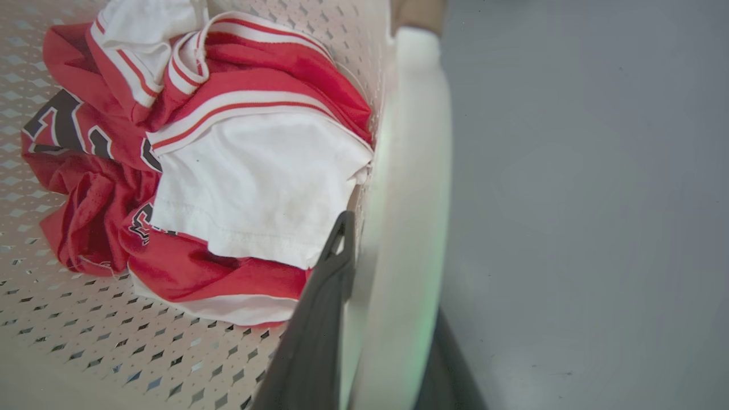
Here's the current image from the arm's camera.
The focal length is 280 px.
[request] Checking: how far is the grey floor at (570, 170) from my camera right now? Measure in inches. Roughly is fine.
[reply] Its depth is about 8 inches.
[request] What distance separates point (136, 202) from the camera? Measure in inches. Roughly is fine.
[reply] Close to 9 inches.
[request] In terms of depth, which comes first from the camera: point (220, 120) or point (523, 117)?
[reply] Point (220, 120) is the nearer one.
[request] What's the camera's distance to point (560, 35)? Measure in inches. Roughly is fine.
[reply] Somewhere near 8 inches.
